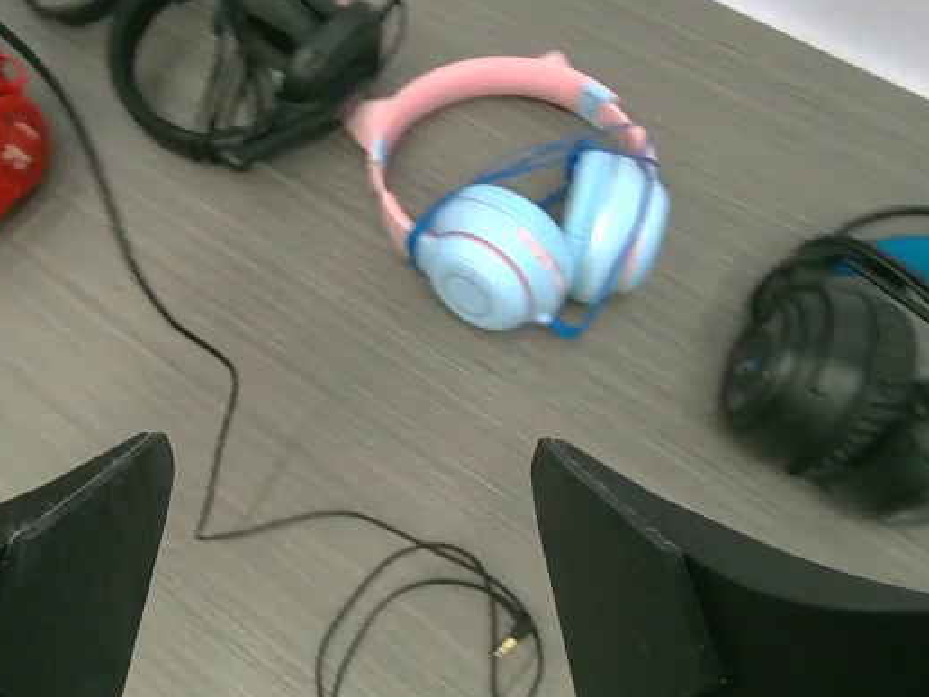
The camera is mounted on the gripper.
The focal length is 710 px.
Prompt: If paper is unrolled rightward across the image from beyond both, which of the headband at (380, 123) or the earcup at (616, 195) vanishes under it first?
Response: The headband

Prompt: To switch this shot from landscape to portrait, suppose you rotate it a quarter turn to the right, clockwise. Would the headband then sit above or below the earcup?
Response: Above

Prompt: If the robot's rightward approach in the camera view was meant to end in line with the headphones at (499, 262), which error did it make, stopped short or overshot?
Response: Stopped short

